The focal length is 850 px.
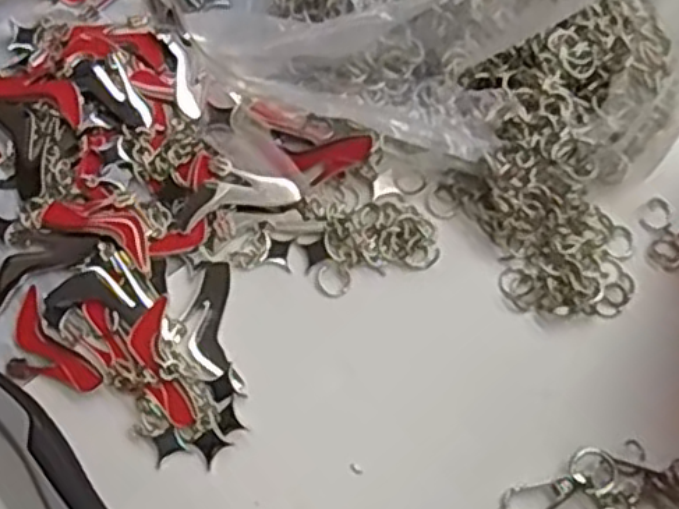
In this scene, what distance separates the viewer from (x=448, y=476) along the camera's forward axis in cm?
30.6

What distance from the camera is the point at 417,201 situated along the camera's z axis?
33.8cm

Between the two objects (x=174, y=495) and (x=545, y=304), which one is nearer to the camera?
(x=174, y=495)

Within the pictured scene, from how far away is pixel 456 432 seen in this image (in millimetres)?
313

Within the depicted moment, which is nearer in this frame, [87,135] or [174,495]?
[174,495]

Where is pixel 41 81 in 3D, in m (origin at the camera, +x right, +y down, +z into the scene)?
(-0.122, -0.071, 0.332)

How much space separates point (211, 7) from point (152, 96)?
49 mm

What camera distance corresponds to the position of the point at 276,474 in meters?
0.296

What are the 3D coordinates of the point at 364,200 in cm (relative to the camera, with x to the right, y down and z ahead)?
(0.8, -2.1, 33.6)

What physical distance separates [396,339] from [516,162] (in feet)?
0.251

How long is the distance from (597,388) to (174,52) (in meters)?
0.207

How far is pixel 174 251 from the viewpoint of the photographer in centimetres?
31.6

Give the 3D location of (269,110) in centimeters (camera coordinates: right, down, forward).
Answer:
(-2.9, -5.8, 34.1)

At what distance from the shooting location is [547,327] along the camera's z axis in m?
0.331

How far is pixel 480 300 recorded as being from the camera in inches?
12.99

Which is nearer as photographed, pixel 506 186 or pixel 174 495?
pixel 174 495

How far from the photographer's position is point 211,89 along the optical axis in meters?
0.338

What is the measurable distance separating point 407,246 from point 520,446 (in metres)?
0.082

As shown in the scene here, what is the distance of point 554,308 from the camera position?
1.071 ft

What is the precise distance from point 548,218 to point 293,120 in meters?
0.104
